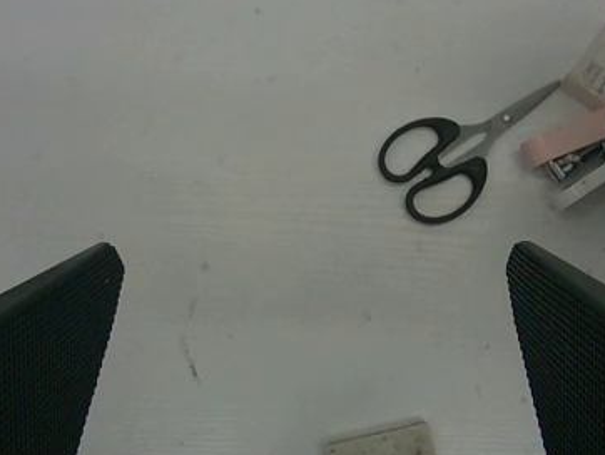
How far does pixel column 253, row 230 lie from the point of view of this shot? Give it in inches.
About 14.3in from the camera.

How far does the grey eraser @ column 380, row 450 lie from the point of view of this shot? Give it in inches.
About 13.0in from the camera.

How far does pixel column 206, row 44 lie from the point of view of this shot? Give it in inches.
About 15.1in from the camera.

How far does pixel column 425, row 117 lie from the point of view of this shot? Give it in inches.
About 14.4in from the camera.

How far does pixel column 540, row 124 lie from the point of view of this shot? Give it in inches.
About 14.1in from the camera.

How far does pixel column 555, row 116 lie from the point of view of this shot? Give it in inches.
About 14.1in from the camera.

